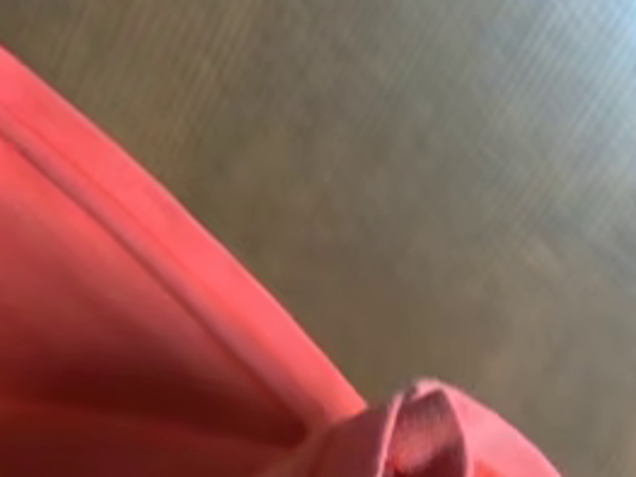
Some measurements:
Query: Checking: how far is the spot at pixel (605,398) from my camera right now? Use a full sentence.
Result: From the look of it, the spot at pixel (605,398) is 187 mm from the camera.
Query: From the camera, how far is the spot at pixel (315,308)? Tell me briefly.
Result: The depth of the spot at pixel (315,308) is 177 mm.
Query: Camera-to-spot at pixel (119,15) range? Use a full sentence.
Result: The estimated depth of the spot at pixel (119,15) from the camera is 159 mm.
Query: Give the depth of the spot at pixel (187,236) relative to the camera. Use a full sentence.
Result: Along the camera's viewing axis, the spot at pixel (187,236) is 168 mm out.
